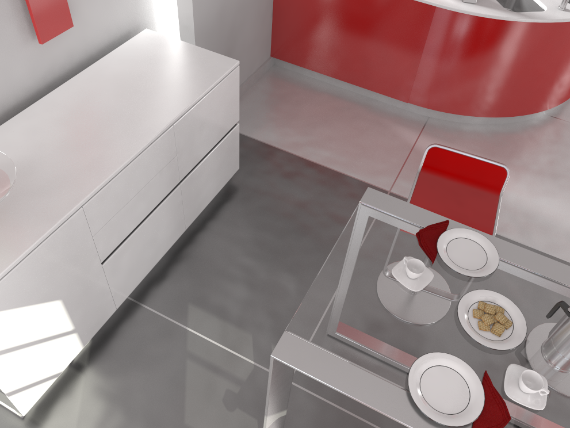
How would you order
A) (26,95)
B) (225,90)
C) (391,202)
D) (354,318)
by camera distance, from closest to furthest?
(354,318) < (391,202) < (26,95) < (225,90)

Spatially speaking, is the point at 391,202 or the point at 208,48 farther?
the point at 208,48

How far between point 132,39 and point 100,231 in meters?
1.19

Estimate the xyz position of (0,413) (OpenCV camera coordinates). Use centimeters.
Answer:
(-127, 89, 228)

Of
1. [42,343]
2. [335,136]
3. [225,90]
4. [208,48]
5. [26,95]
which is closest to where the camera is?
[42,343]

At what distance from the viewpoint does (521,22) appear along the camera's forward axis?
3.29m

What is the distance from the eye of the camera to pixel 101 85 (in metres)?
2.49

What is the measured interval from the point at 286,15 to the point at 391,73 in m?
0.93

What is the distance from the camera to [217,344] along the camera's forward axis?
257cm

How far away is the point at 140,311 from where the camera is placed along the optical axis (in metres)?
2.67

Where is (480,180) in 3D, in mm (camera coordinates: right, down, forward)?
(915, -155, 2381)

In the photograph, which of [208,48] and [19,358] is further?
[208,48]

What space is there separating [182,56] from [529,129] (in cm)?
275

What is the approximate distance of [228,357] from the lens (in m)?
2.53

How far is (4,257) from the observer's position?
178 centimetres

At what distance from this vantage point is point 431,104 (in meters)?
3.85

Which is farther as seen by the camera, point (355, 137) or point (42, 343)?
point (355, 137)

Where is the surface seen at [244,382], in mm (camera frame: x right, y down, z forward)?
(-193, 807, 2451)

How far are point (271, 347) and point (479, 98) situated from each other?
2427 mm

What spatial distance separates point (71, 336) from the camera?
2281 mm

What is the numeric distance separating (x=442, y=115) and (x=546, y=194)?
38.0 inches

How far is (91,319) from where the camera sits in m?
2.38

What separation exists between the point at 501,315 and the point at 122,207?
1579 mm
